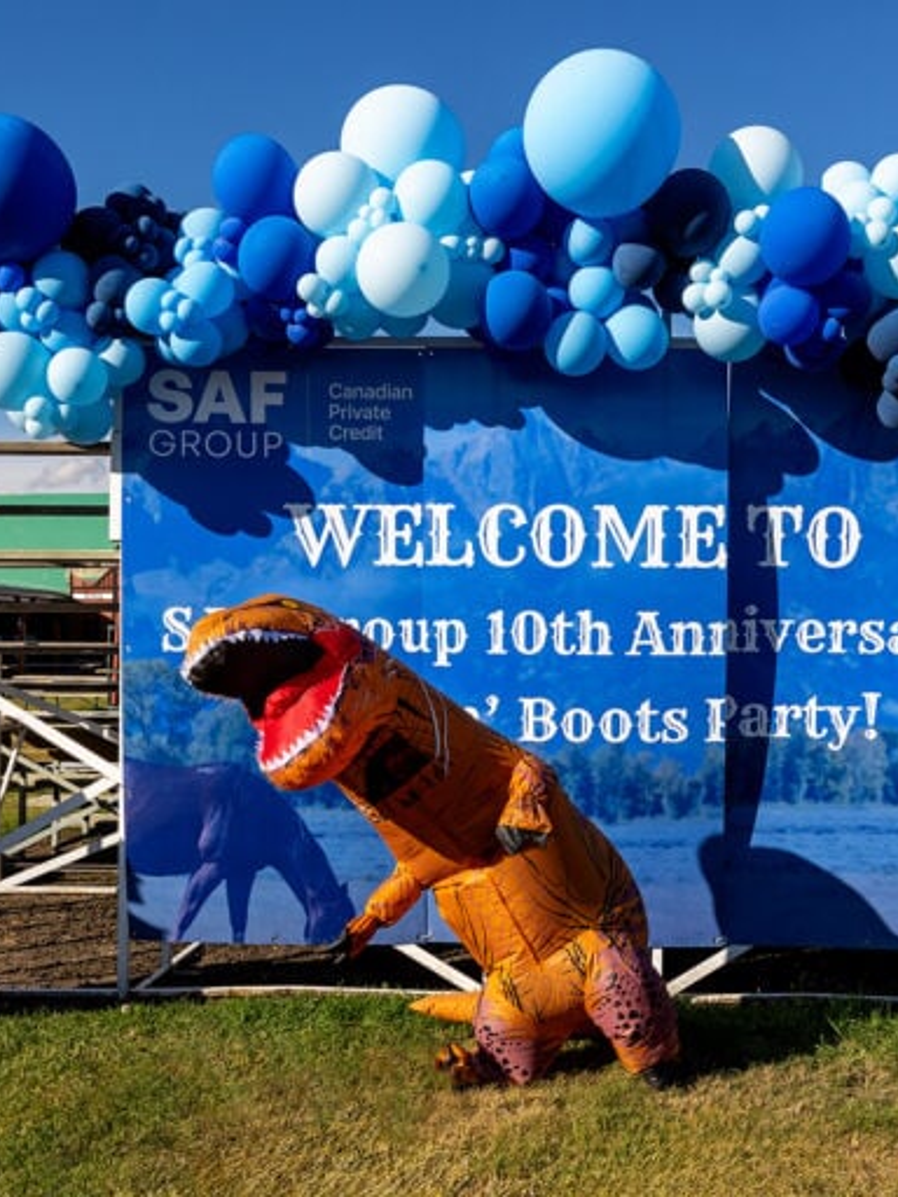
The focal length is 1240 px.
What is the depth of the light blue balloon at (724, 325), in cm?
528.9
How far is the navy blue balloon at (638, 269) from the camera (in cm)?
518.0
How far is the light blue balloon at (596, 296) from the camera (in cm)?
528.5
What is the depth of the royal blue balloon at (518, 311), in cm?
526.6
